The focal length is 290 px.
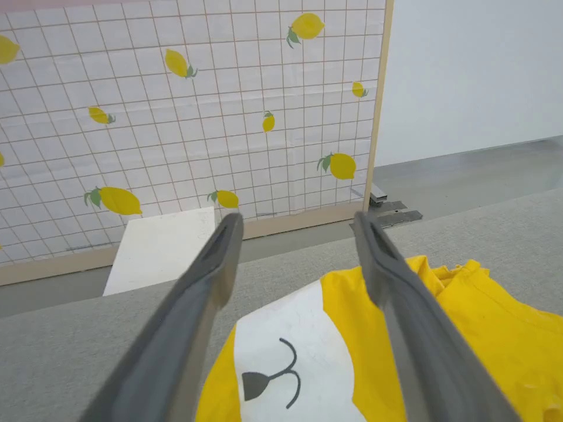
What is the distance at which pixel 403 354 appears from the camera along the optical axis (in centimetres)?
6.8

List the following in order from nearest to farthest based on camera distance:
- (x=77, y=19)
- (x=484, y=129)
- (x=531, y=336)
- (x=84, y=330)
(x=531, y=336), (x=84, y=330), (x=77, y=19), (x=484, y=129)

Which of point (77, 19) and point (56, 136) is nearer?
point (77, 19)

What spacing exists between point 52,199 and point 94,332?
57.4 cm

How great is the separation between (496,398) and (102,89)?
0.710m

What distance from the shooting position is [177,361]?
6.1cm

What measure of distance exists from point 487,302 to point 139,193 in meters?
0.715

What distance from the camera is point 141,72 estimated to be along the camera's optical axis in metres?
0.567

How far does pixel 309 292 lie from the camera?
22.1cm

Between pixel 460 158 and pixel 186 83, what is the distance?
46.02 inches

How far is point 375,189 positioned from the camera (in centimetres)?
94.0

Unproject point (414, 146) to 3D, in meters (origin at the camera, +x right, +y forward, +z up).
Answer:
(0.491, 1.038, 0.239)

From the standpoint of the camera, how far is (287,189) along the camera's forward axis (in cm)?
80.4

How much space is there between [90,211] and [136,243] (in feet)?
0.500

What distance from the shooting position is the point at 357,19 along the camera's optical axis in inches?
23.84

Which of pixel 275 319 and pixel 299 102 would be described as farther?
pixel 299 102

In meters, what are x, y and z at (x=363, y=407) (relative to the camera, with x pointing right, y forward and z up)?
(0.049, 0.171, -0.118)

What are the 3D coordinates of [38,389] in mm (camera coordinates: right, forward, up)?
(-176, 205, -130)

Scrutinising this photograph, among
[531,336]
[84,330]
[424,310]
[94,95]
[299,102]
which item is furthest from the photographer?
[299,102]

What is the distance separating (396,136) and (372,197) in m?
0.259

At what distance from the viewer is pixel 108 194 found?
689mm

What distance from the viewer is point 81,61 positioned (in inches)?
20.90

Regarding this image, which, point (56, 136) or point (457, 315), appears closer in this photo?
point (457, 315)
